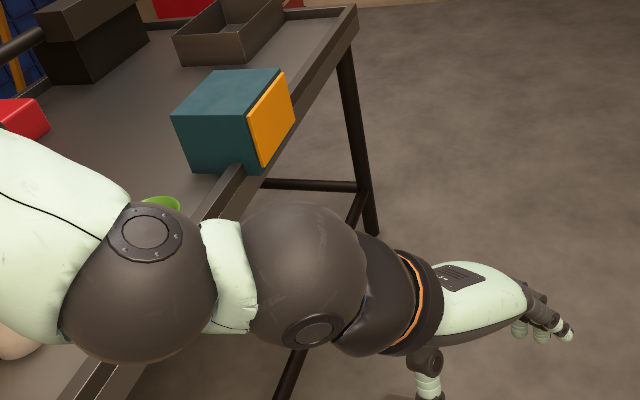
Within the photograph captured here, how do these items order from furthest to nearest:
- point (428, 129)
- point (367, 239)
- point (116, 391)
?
point (428, 129) > point (116, 391) > point (367, 239)

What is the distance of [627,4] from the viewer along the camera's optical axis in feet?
10.775

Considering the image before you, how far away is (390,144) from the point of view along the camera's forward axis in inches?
99.58

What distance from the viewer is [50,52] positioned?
1.481 meters

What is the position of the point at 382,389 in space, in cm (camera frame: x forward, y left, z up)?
(152.4, -18.0, -54.5)

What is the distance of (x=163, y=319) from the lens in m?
0.217

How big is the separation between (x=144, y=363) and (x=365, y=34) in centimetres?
368.6

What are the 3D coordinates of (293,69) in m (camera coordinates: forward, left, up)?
(1.333, 0.067, 0.328)

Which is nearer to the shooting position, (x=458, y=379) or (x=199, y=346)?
(x=458, y=379)

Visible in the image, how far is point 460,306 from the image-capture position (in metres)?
0.334

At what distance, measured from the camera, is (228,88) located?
3.256ft

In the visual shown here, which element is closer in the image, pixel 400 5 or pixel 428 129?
pixel 428 129

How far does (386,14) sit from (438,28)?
0.541 meters

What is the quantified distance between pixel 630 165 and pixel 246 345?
162.9cm

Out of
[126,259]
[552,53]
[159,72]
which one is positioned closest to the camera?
[126,259]

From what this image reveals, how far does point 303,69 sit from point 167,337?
3.567 ft

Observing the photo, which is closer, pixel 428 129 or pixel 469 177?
pixel 469 177

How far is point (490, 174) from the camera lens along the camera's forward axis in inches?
86.98

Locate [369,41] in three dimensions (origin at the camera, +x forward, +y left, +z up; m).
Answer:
(3.577, -0.334, 1.070)

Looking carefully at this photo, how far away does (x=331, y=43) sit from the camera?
1.376 metres

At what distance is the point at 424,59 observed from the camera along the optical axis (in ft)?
10.493

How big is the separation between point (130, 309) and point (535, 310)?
11.09 inches

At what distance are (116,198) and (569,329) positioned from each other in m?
0.351
